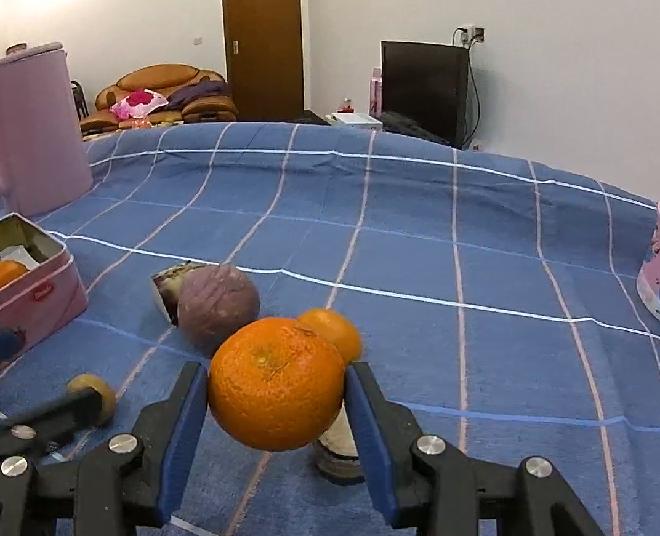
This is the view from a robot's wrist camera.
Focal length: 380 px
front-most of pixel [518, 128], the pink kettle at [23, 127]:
the pink kettle at [23, 127]
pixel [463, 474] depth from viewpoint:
0.067 meters
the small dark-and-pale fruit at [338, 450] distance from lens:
0.132 meters
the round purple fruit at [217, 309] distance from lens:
0.184 meters
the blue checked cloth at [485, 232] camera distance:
0.338 meters
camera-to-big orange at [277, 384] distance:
0.105 meters
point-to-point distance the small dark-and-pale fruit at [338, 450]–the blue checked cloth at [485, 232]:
0.271 meters
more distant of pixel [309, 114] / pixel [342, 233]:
pixel [309, 114]
